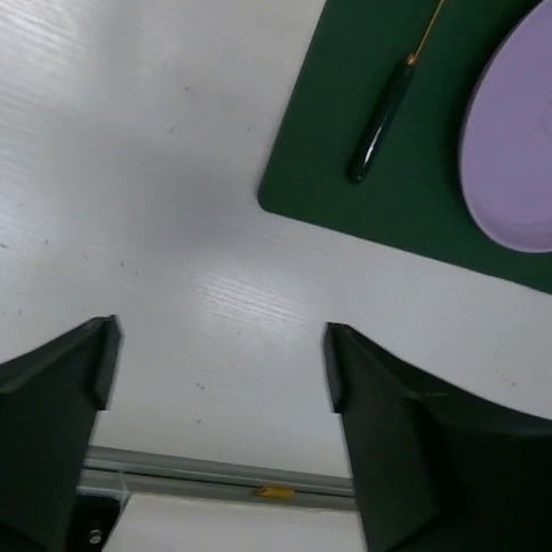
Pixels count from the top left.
With respect to the fingers, the fork at pixel (381, 121) is located on the right.
Measured from the camera, the fork at pixel (381, 121) is 306 mm away.
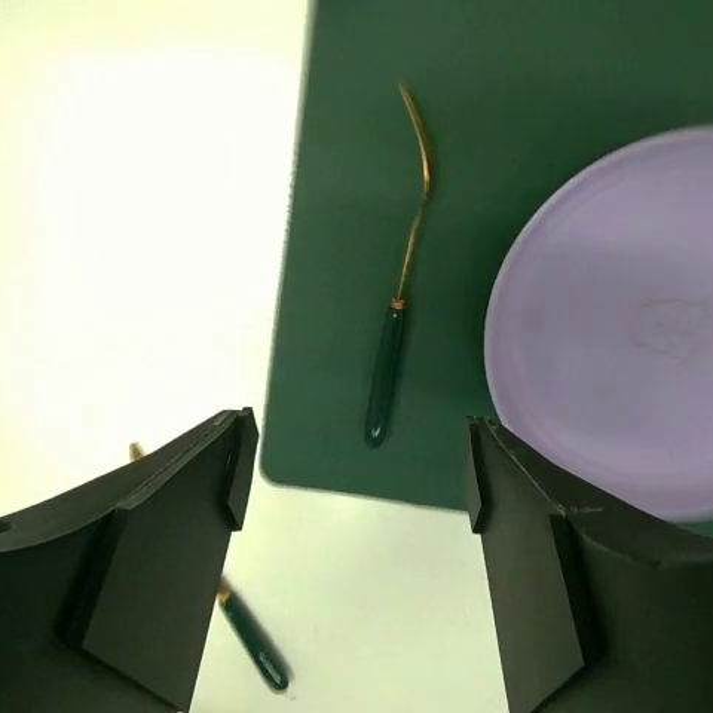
With respect to the fingers, the fork at pixel (401, 297) is located on the right.
Measured from the camera, the fork at pixel (401, 297) is 316 mm away.
